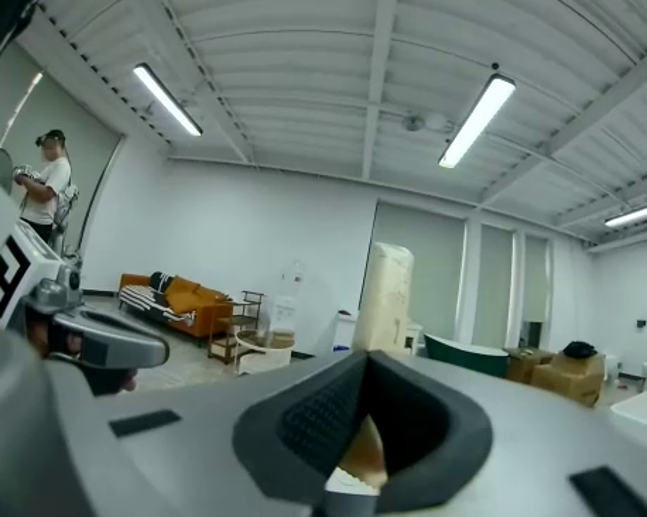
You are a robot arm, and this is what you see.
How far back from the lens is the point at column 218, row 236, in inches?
137.1 inches
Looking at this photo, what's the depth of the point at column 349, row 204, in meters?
3.297 meters
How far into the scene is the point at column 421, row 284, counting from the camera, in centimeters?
306.2 centimeters
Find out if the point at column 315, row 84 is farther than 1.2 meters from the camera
yes
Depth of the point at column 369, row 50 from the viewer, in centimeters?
126.5 centimeters
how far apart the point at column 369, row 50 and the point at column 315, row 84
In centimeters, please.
68.1 centimeters
